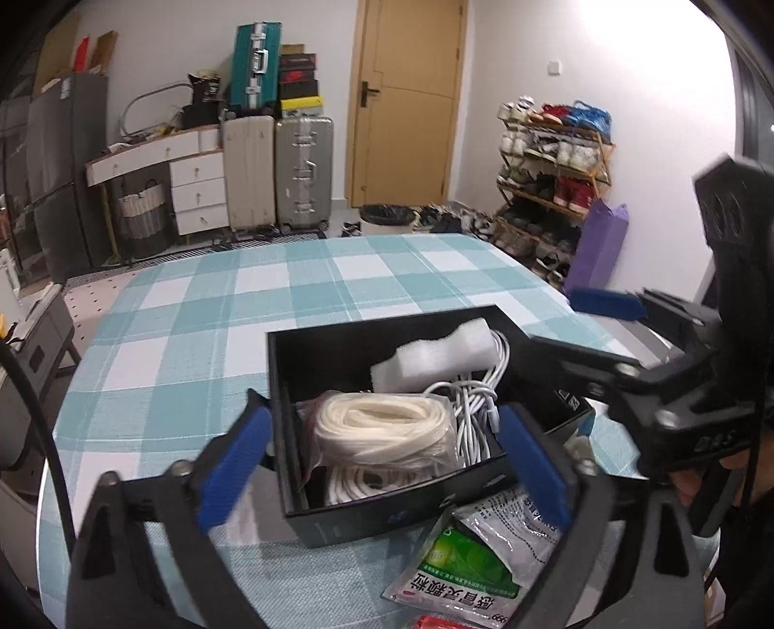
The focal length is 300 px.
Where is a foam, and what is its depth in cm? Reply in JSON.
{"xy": [437, 351], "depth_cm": 19.0}
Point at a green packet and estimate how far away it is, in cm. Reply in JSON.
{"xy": [465, 571], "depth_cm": 11.3}
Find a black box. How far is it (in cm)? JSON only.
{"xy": [339, 349], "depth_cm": 20.1}
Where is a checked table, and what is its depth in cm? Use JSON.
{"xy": [202, 310], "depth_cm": 31.1}
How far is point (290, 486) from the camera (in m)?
0.105
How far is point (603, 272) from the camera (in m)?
1.151
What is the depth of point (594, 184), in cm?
102.4
